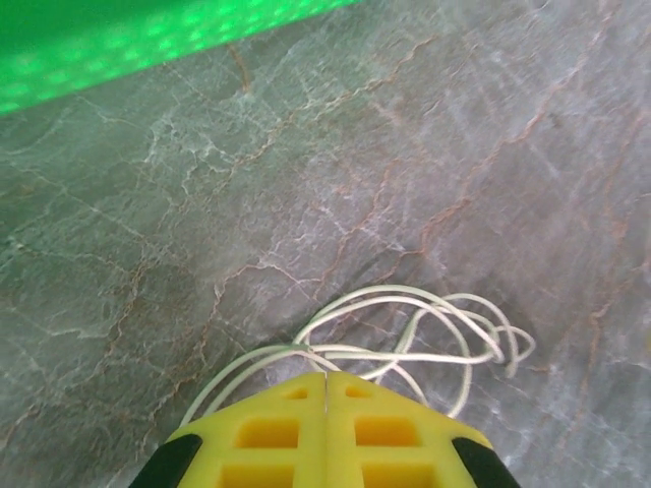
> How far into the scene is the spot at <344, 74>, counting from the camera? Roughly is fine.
~0.14 m.
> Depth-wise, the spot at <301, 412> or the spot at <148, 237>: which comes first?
The spot at <301, 412>.
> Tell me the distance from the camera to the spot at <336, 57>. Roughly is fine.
~0.14 m.
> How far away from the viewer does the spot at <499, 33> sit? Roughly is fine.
~0.17 m.
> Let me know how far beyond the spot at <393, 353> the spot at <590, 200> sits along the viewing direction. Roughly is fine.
~0.05 m.
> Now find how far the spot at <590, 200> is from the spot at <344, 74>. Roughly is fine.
~0.13 m.
